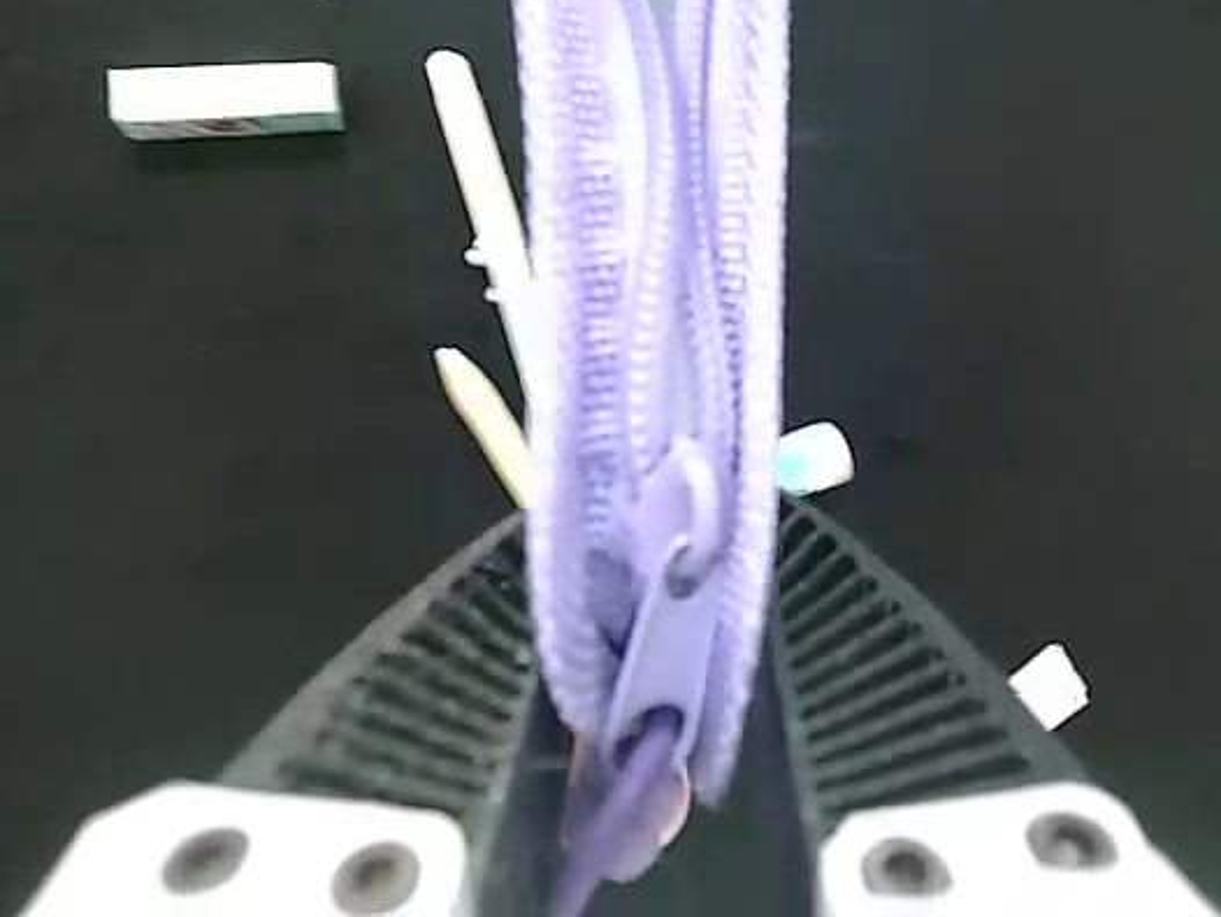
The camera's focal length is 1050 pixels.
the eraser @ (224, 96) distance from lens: 32.2 cm
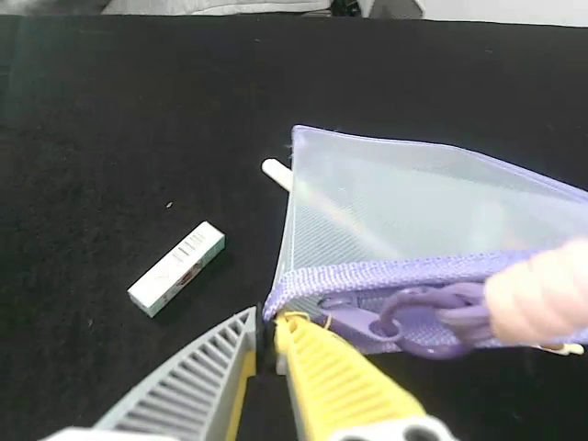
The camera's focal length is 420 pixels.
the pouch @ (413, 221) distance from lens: 25.3 cm
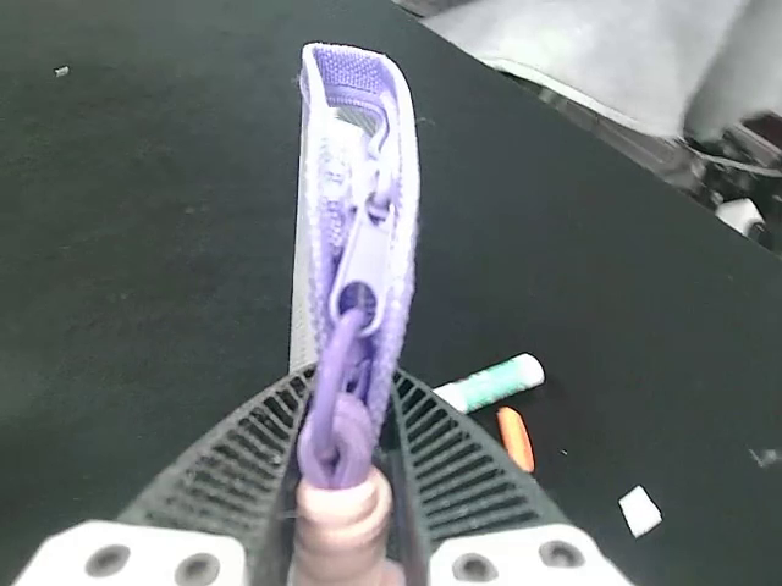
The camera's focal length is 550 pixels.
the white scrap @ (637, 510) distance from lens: 35.9 cm
